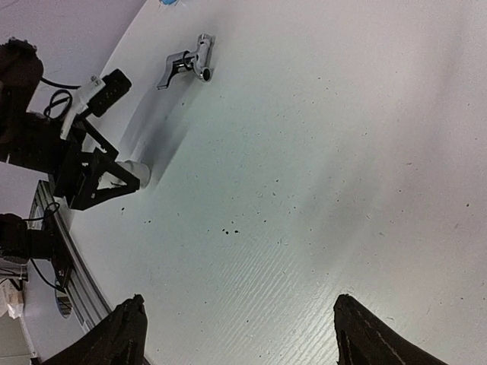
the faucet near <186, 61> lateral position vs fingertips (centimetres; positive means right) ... -7.1
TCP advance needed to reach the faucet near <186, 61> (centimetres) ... 30.2
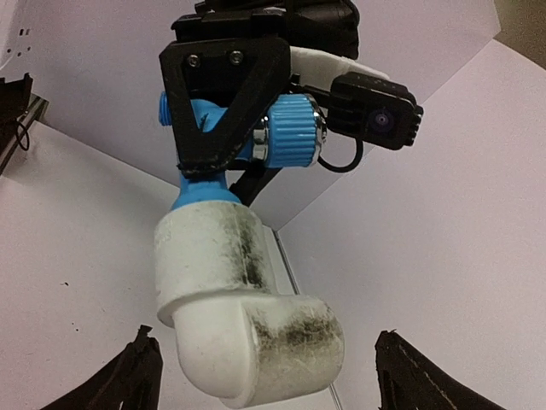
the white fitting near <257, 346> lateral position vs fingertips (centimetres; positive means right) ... -0.5
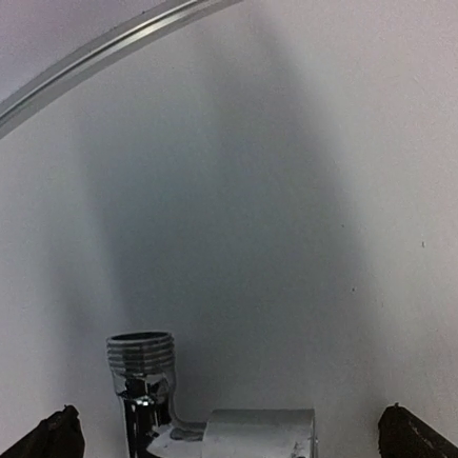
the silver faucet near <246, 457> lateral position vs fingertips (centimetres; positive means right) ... +0.2
